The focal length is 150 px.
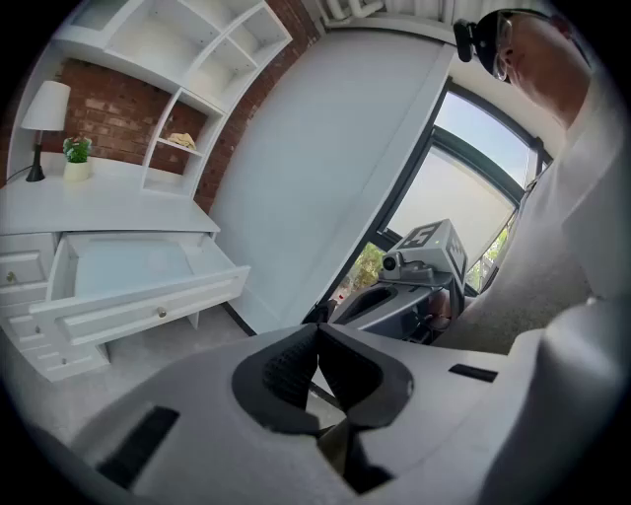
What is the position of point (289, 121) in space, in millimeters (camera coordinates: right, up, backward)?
(-167, 842, -774)

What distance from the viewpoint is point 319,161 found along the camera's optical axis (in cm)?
71.9

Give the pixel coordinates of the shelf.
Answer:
[184, 151]

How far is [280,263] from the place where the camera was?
864 mm

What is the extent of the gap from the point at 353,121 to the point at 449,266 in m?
0.874

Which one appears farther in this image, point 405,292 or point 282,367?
point 405,292

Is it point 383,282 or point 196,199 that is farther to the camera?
point 196,199

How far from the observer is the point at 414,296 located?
0.121 metres

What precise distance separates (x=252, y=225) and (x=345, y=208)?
0.604 metres

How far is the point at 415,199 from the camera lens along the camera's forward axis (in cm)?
81.0

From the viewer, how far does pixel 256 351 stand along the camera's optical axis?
62 mm

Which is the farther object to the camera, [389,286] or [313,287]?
[313,287]

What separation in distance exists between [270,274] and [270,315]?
11.04 inches

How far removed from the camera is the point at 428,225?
174 mm

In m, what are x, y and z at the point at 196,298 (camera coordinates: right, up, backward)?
(-0.342, -0.135, -0.353)

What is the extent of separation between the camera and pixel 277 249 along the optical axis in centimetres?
86.4

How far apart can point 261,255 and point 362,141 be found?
866mm

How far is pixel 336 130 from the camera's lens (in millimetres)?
667
